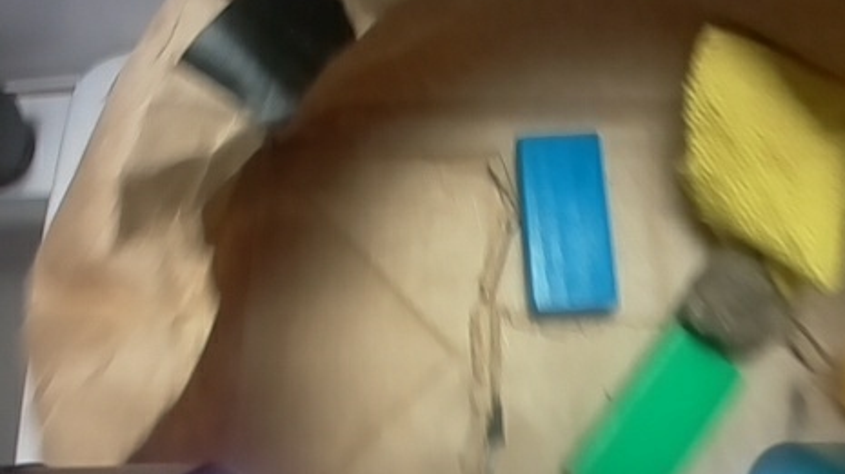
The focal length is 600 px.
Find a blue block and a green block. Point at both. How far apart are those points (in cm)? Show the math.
Blue block: pixel (571, 280), depth ≈ 20.1 cm
Green block: pixel (660, 416), depth ≈ 19.1 cm
Difference in the image plane ≈ 5.2 cm
Depth difference = 20.1 − 19.1 = 1.0 cm
Total distance = √(difference in the image plane² + depth difference²) = √(5.2² + 1.0²) = 5.3 cm
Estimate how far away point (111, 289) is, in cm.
11.9
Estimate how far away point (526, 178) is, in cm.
20.7
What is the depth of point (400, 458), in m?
0.204
